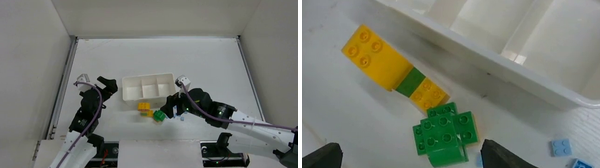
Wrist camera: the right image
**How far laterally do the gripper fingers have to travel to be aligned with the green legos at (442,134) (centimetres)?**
right 2.6 centimetres

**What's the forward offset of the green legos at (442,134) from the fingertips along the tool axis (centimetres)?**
7.2 centimetres

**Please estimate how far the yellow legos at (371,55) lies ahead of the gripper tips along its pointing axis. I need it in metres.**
0.108 metres

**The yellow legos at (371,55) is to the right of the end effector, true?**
no

